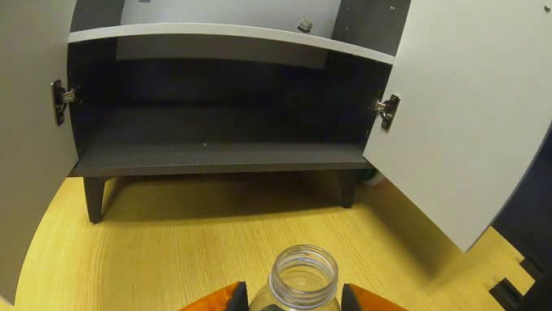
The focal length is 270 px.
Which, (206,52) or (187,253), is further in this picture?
(206,52)

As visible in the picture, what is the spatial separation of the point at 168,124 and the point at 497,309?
0.706 m

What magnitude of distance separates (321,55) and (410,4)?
0.854 ft

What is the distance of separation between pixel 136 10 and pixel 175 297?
0.586 metres

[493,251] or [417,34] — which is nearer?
[417,34]

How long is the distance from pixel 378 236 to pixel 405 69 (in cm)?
32.1

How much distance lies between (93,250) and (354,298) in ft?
1.205

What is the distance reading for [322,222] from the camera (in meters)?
0.435

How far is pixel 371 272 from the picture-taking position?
0.343 metres

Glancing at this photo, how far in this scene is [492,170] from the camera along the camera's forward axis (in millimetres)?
206

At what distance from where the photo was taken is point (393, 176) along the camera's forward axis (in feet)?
1.142

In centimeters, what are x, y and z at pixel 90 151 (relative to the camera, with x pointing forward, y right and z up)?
(31.4, -27.4, 1.4)

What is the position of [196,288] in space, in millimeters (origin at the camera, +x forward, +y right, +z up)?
(282, -106, -188)

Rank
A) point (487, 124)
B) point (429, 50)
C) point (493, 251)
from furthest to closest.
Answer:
1. point (493, 251)
2. point (429, 50)
3. point (487, 124)

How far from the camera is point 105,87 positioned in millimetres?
428

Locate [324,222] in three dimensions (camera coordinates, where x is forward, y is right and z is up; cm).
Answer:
(43.6, 8.5, -13.3)

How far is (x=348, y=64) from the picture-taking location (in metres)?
0.466

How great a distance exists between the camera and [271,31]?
26.4 cm

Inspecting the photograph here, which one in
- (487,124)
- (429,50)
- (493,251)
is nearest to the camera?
(487,124)

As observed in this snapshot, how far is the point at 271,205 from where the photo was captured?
1.506ft

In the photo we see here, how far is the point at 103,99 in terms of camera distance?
421 millimetres

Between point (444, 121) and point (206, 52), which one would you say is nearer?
point (444, 121)

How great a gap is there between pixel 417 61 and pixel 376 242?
33.9 centimetres
